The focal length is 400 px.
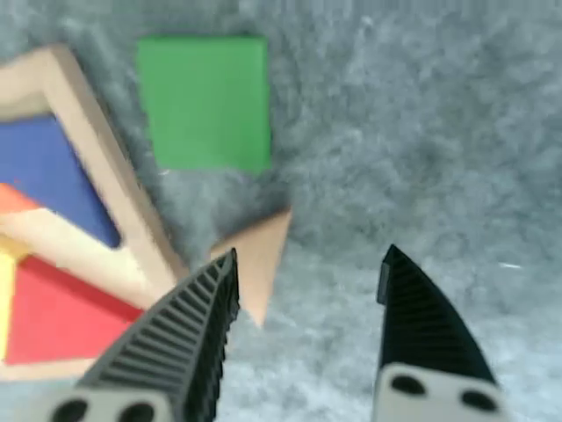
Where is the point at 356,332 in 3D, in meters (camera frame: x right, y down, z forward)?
(0.030, 0.044, 0.142)

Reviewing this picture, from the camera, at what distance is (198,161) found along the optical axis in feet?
0.399

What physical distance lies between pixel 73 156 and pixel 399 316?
4.22 inches

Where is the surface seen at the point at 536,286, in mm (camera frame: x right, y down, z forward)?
(84, 24, 127)

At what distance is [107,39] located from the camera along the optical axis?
0.362 ft

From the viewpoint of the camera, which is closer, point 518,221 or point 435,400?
point 435,400

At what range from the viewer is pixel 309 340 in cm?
14.6

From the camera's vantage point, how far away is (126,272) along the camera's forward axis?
15.4 centimetres

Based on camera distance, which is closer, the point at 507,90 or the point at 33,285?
the point at 507,90

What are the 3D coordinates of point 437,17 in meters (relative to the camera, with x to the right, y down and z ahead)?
(0.041, -0.047, 0.099)

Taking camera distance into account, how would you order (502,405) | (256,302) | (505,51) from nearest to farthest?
(502,405), (505,51), (256,302)

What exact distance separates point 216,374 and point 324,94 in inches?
3.05

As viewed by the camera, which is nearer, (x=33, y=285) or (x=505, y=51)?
(x=505, y=51)

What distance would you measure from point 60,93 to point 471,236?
0.421 ft

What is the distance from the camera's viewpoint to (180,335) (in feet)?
0.299

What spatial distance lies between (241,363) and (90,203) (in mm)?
81

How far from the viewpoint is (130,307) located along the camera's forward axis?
16.3 centimetres

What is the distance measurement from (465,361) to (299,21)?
8.7cm

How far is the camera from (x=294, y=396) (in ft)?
0.522

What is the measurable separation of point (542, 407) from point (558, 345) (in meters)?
0.030

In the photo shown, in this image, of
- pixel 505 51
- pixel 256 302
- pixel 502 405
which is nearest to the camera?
pixel 502 405

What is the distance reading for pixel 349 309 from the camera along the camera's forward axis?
0.138 meters

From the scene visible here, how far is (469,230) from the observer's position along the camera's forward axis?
0.398 ft
